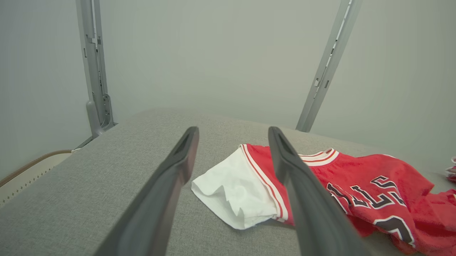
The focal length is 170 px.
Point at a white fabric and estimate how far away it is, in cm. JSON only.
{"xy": [228, 187], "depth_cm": 27.6}
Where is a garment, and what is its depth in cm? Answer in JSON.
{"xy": [379, 189], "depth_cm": 24.8}
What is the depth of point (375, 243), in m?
0.235
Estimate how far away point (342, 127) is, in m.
0.837
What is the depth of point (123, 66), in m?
0.807
